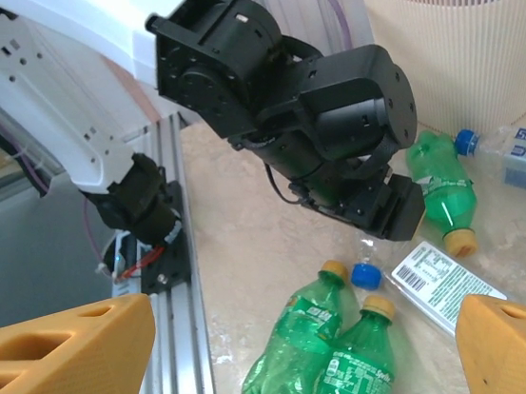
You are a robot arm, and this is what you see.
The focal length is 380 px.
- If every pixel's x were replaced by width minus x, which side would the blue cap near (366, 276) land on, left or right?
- Left.
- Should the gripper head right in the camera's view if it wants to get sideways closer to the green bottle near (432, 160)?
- Yes.
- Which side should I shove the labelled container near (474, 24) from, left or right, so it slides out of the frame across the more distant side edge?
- Right.
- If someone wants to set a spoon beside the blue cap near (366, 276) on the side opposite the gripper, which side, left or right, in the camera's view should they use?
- Right.
